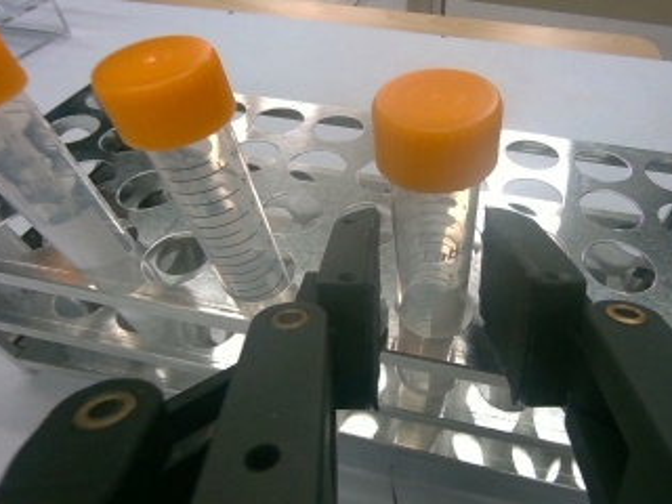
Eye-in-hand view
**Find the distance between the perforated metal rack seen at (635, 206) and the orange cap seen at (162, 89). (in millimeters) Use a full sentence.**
Measured in 3D, the distance from the perforated metal rack seen at (635, 206) to the orange cap seen at (162, 89) is 132mm.

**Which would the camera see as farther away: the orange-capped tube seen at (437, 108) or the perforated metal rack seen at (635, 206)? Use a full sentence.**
Of the pair the orange-capped tube seen at (437, 108) and the perforated metal rack seen at (635, 206), the one farther out is the perforated metal rack.

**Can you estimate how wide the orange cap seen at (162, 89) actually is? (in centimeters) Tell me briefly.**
For the orange cap seen at (162, 89), the width is 2.0cm.

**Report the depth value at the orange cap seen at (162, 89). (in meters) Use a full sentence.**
Looking through the camera, the orange cap seen at (162, 89) is about 0.072m away.

